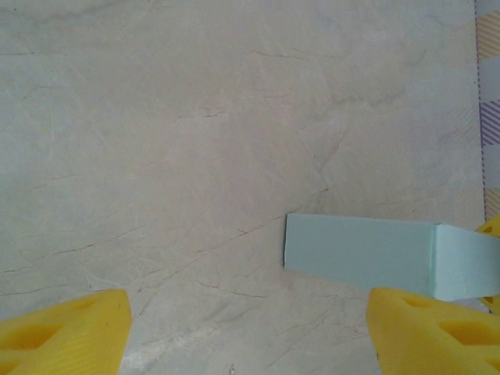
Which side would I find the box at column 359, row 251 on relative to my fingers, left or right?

Right

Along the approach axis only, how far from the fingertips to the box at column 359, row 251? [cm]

Around 8.0 cm

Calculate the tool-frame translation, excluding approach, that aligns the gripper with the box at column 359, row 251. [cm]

6.8 cm to the right and 4.3 cm down

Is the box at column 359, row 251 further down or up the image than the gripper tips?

Up

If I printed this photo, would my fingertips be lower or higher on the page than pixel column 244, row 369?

Higher

